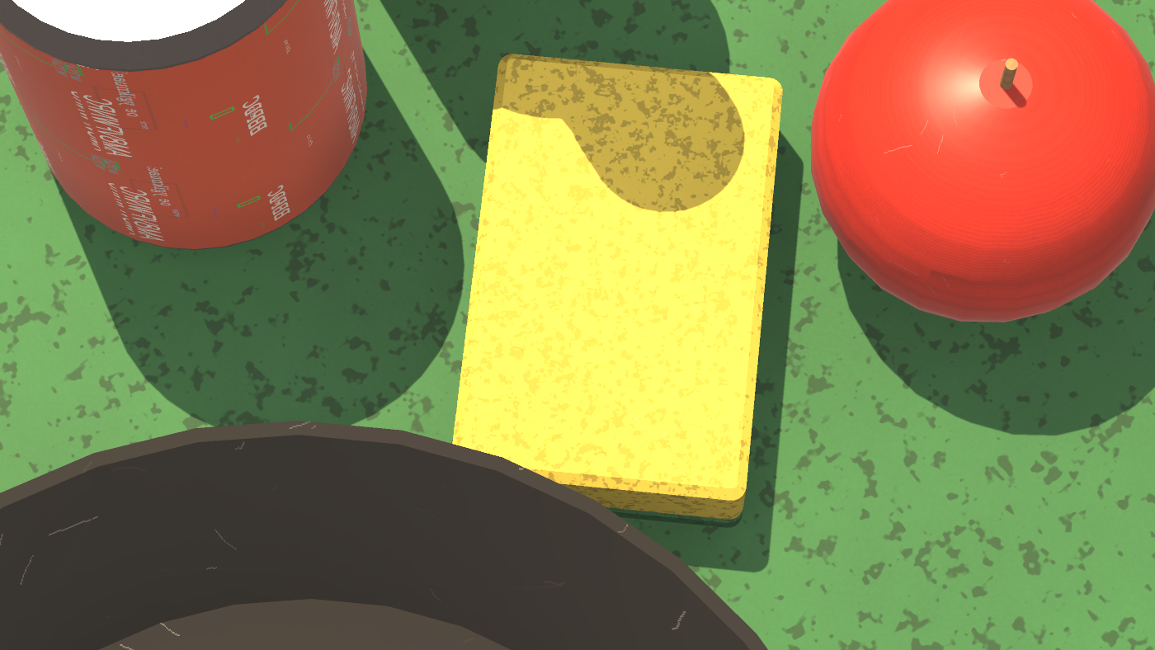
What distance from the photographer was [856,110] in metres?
0.669

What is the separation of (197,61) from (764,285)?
13.8 centimetres

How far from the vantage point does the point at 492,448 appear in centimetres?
68.0

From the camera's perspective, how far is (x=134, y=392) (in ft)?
2.334

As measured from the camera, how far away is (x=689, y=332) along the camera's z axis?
2.257 ft

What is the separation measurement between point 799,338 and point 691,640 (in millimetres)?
87

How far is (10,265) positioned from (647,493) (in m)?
0.152

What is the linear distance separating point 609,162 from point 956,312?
0.265 feet

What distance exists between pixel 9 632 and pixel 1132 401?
0.243 metres

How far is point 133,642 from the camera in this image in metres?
0.690

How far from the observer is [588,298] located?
69.0 cm

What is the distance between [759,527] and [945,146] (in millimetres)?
96

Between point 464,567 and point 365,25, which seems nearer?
point 464,567

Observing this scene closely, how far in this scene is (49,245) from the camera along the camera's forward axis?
722 millimetres

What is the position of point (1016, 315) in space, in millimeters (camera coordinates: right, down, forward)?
(91, -2, 682)

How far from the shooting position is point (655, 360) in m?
0.686

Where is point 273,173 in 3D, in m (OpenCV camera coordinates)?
(-0.064, -0.032, 0.689)

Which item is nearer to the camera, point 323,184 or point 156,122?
point 156,122

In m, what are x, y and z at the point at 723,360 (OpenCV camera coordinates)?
(0.031, 0.007, 0.686)

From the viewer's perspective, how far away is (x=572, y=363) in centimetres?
68.6
